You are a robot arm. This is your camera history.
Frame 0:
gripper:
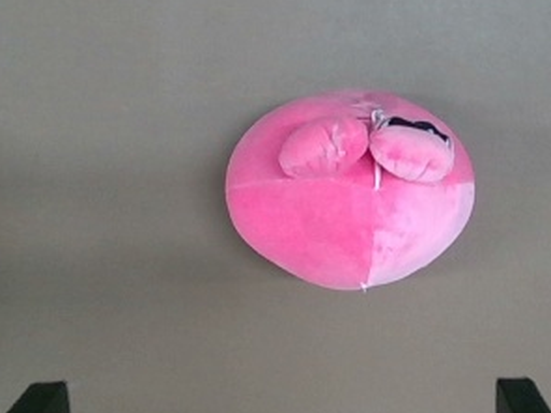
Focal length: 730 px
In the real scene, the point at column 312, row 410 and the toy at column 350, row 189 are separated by 10.6 inches, point to point.
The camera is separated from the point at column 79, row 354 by 26.3 inches.
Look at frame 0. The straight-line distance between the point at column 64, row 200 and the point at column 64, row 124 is 2.6 inches.
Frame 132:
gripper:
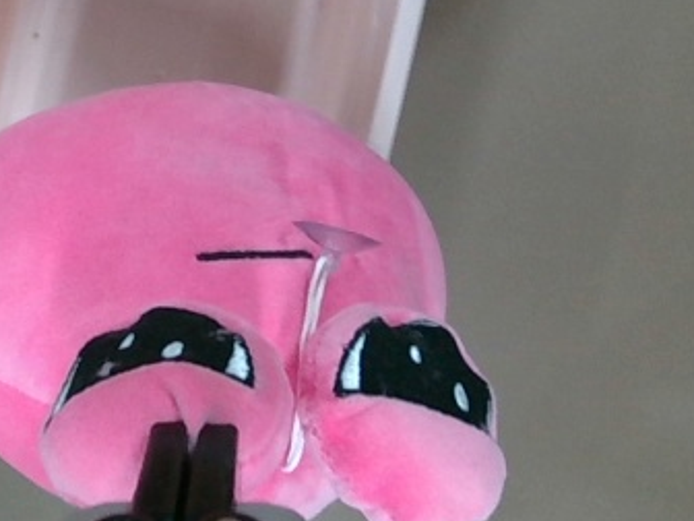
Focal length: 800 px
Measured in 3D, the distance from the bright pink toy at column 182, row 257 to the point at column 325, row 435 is 2.3 inches.
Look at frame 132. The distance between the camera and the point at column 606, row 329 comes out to 22.8 inches.
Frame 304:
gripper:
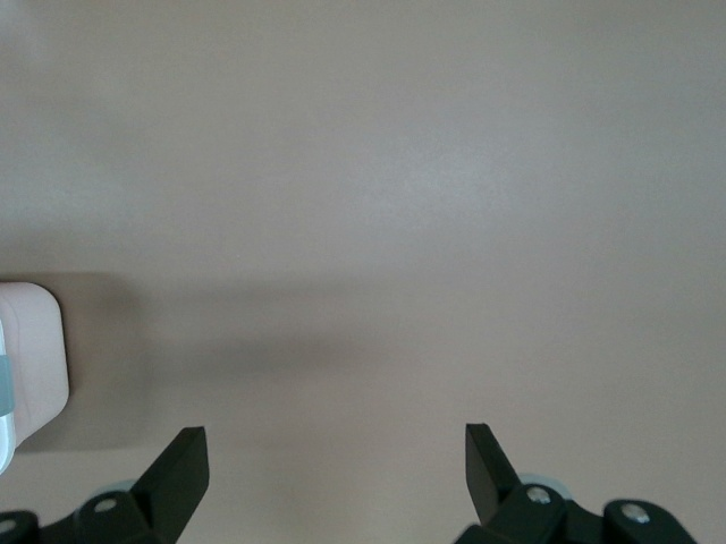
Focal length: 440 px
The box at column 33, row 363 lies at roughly 20.6 inches from the camera.
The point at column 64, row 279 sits 23.4 inches from the camera.
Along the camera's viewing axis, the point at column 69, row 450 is 24.5 inches out.
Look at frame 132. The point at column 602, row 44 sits 21.4 inches from the camera.
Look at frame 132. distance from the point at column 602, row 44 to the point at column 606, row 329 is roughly 7.6 inches
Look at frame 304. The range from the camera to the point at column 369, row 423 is 24.2 inches.
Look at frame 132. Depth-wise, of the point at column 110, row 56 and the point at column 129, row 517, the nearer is the point at column 129, row 517.
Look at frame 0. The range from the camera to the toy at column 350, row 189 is 18.9 inches.
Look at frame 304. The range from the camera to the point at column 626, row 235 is 22.8 inches.
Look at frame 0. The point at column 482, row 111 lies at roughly 23.9 inches from the camera.
